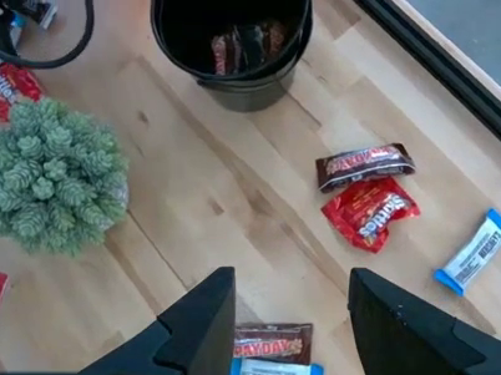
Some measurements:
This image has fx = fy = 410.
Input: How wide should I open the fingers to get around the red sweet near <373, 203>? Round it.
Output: 8 cm.
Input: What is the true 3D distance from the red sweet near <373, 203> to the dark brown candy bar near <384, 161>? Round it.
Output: 4 cm.
